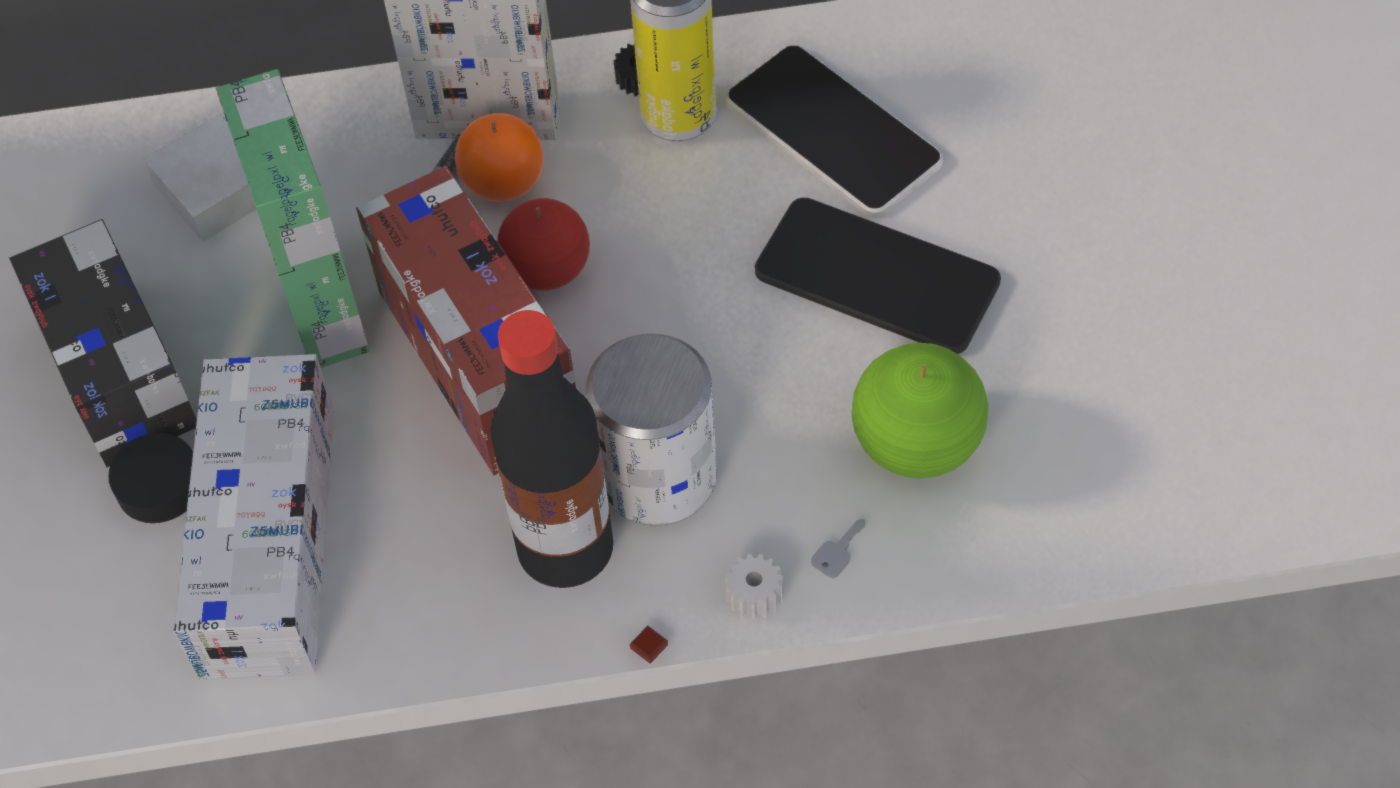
> Along the viewing direction, how far away is the box at pixel (x=256, y=518)? Use cm. Answer in a sentence.
The estimated depth of the box at pixel (x=256, y=518) from the camera is 127 cm.
> Find out if the can at pixel (x=654, y=427) is farther than 60 cm from the camera
yep
> Distance of the phone at pixel (x=878, y=274) from the lens? Use cm. Answer in a sentence.
The camera is separated from the phone at pixel (x=878, y=274) by 142 cm.
